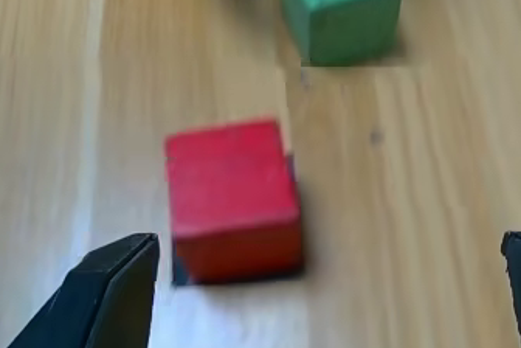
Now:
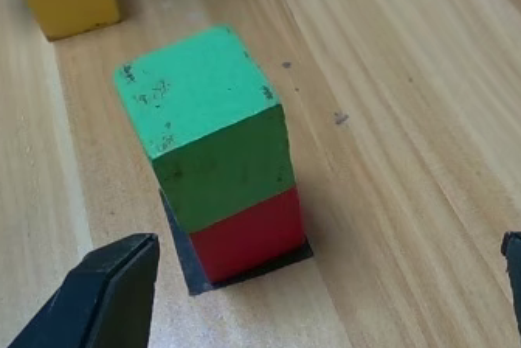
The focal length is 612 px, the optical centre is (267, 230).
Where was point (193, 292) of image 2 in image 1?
[173, 284]
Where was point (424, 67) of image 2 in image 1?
[482, 101]
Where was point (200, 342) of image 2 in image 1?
[166, 338]
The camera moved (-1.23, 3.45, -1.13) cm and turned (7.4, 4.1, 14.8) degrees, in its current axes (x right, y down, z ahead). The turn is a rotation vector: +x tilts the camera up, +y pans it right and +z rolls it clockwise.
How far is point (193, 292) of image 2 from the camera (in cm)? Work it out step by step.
Same point in image 1: (173, 284)
Lens distortion: small
Corrected for the turn = (173, 284) rotated by (-7.4, -4.1, -14.8) degrees = (153, 394)
Disparity in y = 394 - 292 = 102 px
Pixels from centre = 394 - 230 = 164 px
Depth = (focal length · move down - pixels from centre · move ahead) / disparity = (612 · 3.45 - 164 · (-1.13)) / 102 = (2111.4 - (-185.32)) / 102 = 2296.72 / 102 = 22.5 cm
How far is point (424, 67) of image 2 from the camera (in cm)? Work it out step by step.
Same point in image 1: (482, 101)
Lens distortion: small
Corrected for the turn = (482, 101) rotated by (-7.4, -4.1, -14.8) degrees = (402, 140)
Disparity in y = 140 - 67 = 73 px
Pixels from centre = 140 - 230 = -90 px
Depth = (focal length · move down - pixels from centre · move ahead) / disparity = (612 · 3.45 - (-90) · (-1.13)) / 73 = (2111.4 - 101.7) / 73 = 2009.7 / 73 = 27.5 cm
